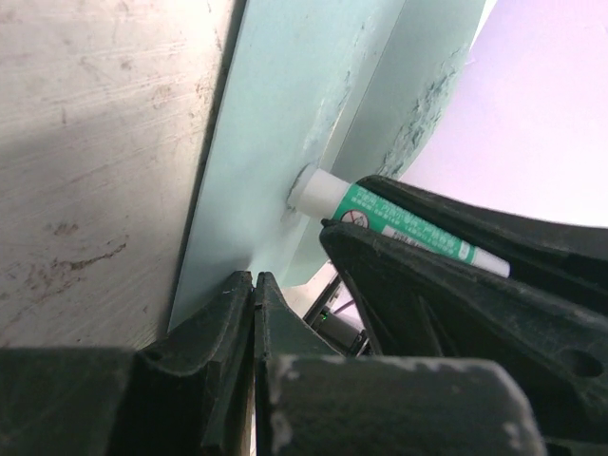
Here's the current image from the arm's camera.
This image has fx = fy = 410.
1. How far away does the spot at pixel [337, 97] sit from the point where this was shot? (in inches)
Around 5.7 inches.
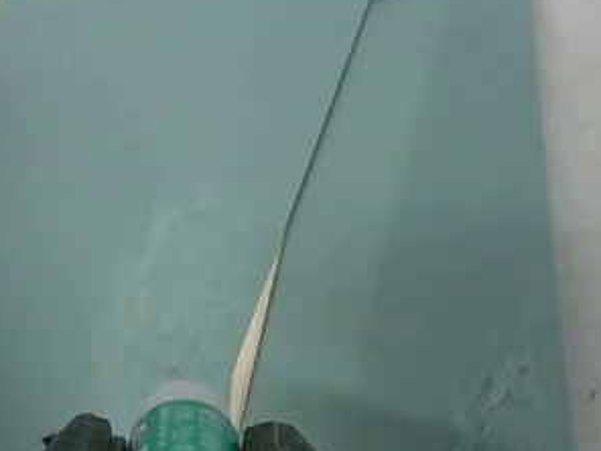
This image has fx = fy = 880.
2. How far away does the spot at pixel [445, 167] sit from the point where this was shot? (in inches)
Around 8.6 inches.
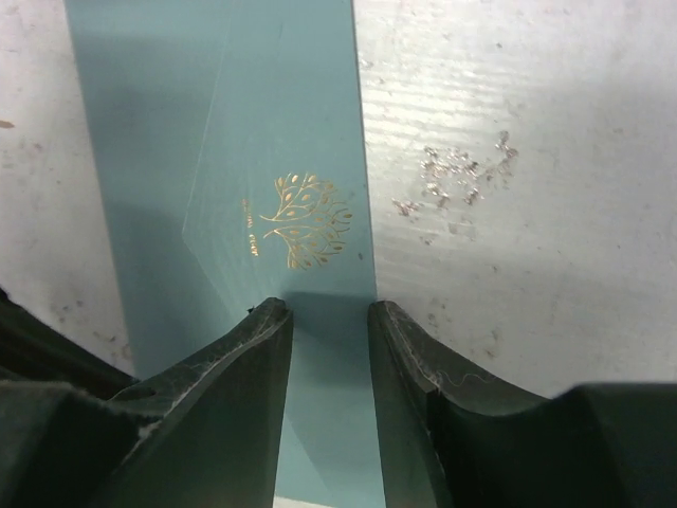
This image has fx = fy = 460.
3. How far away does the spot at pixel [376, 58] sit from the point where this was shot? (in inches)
Around 5.4 inches.
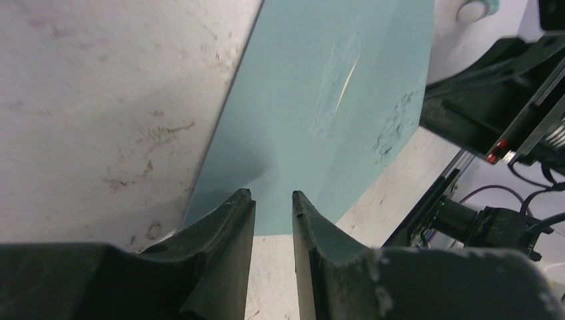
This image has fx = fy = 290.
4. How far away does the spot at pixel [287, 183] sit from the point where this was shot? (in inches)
Around 7.6 inches.
